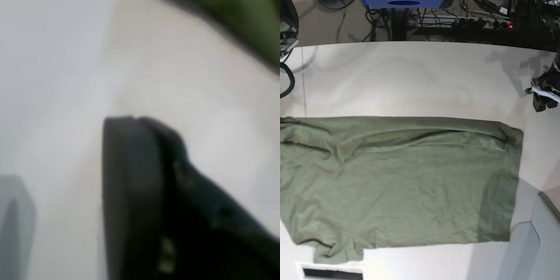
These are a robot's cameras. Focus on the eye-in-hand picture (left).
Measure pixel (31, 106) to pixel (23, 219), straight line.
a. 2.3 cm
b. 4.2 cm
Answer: b
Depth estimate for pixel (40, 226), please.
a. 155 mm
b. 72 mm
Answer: a
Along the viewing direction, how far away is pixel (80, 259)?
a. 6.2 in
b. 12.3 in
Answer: a
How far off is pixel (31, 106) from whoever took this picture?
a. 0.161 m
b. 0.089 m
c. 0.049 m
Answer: a
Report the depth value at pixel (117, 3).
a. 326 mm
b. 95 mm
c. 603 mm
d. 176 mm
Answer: d
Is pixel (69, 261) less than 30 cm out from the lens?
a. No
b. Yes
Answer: b
